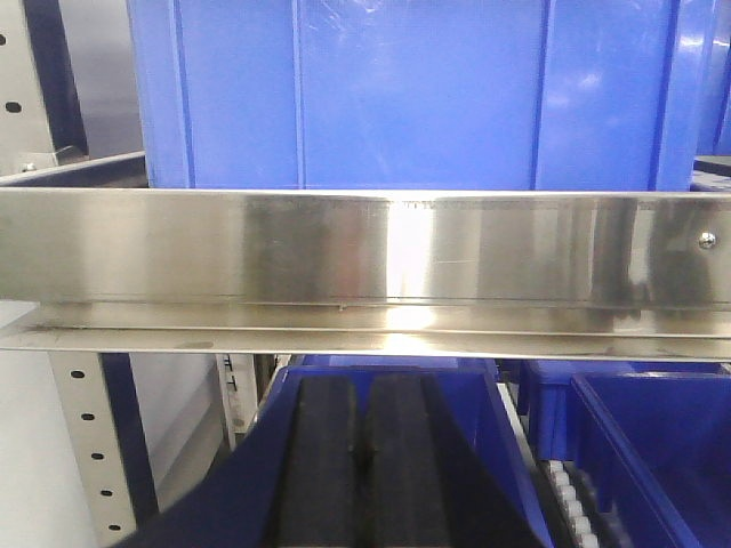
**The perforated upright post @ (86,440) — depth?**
57 cm

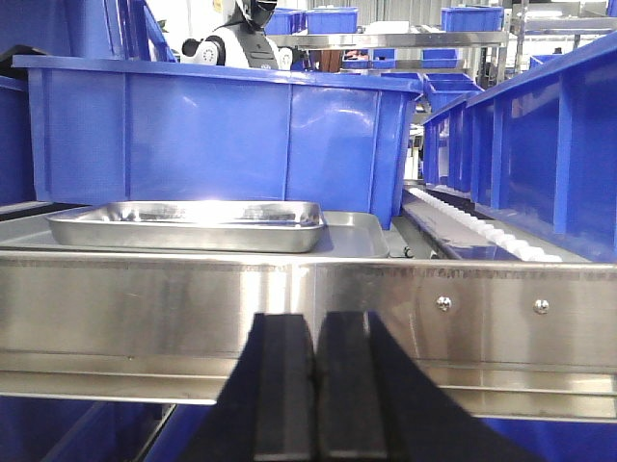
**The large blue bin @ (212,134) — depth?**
55 cm

